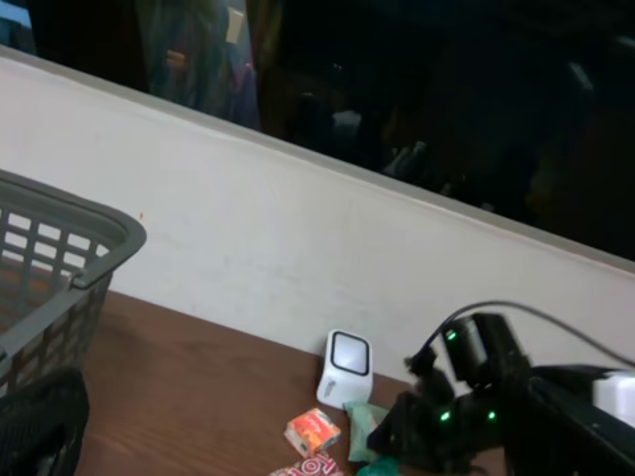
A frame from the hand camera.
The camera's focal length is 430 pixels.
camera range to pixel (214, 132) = 75 cm
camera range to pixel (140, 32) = 73 cm
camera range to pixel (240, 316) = 84 cm
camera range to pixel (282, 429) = 64 cm
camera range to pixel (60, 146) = 74 cm
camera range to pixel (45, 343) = 32 cm
